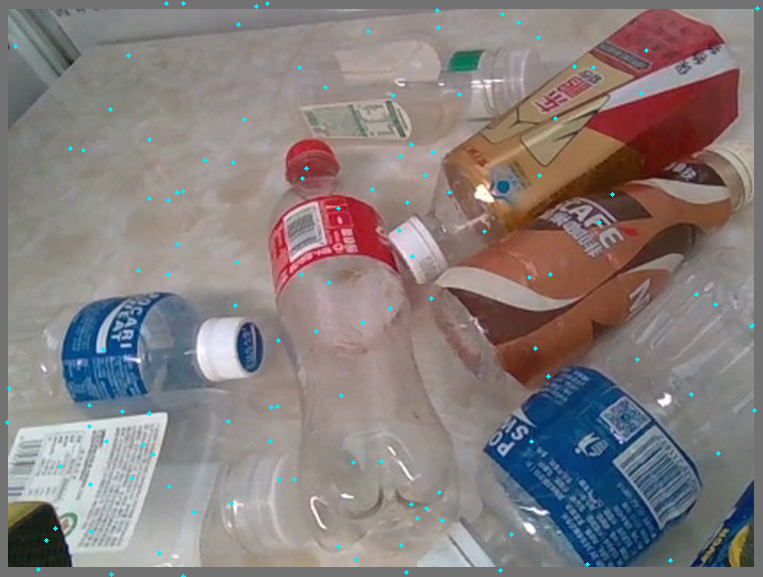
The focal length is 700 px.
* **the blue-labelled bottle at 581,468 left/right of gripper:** right
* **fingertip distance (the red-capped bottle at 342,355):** 20.3 centimetres
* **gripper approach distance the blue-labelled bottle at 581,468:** 10.0 centimetres
